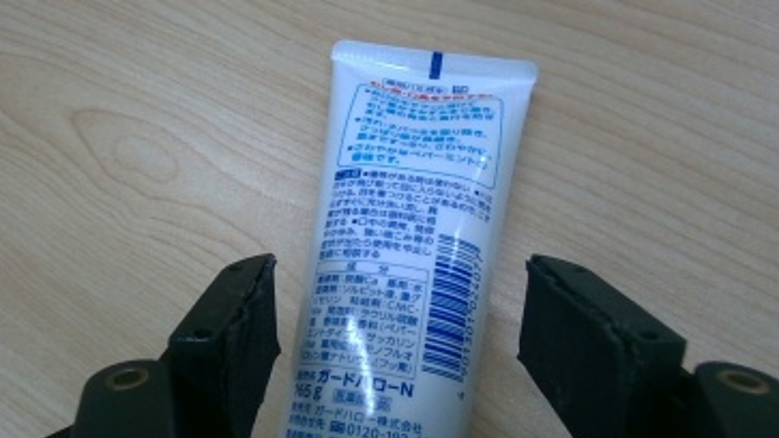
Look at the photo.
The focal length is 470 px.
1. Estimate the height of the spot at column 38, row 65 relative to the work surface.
It's 0.0 inches up.
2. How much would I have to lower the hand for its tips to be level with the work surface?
The drop is 0.8 inches.
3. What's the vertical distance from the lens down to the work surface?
The camera is at 5.2 inches.
